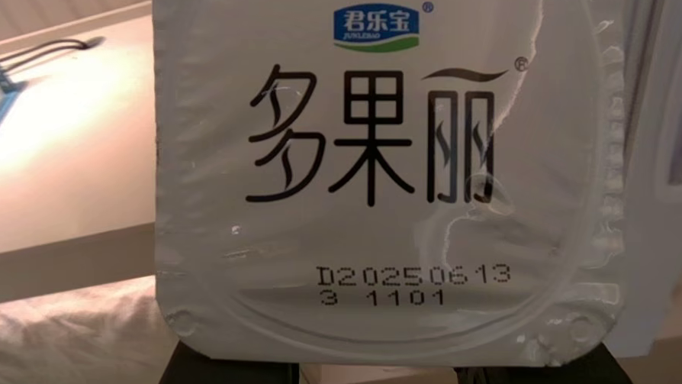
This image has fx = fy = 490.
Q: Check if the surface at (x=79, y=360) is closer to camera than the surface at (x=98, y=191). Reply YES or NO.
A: NO
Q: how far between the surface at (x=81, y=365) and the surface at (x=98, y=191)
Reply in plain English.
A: roughly 0.501 m
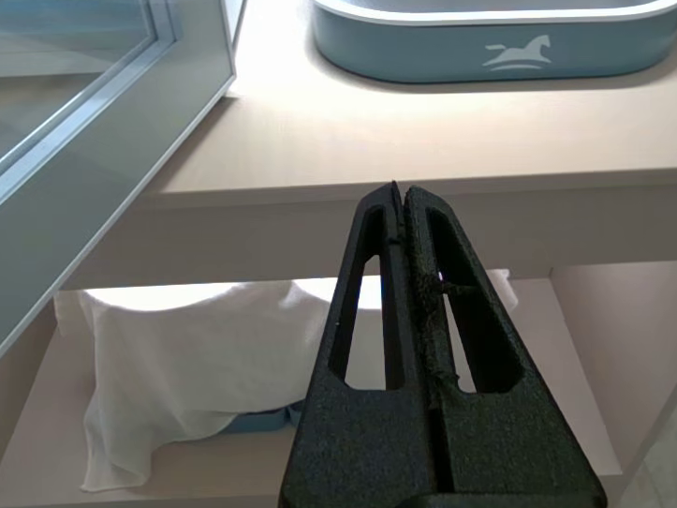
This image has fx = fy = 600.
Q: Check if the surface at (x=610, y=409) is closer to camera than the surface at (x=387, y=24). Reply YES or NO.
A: NO
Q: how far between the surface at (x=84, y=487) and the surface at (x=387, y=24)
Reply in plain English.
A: roughly 0.681 m
